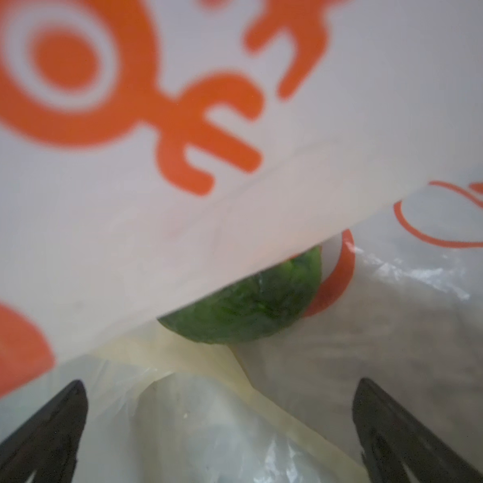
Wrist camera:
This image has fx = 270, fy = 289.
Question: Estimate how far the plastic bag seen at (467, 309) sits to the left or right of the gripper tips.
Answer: 9.1 cm right

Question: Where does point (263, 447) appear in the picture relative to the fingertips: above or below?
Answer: below

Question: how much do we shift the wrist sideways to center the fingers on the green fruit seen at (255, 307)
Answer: 1.5 cm right

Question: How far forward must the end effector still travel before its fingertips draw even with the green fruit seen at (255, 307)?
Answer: approx. 2.4 cm

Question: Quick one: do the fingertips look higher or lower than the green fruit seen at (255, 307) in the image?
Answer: lower

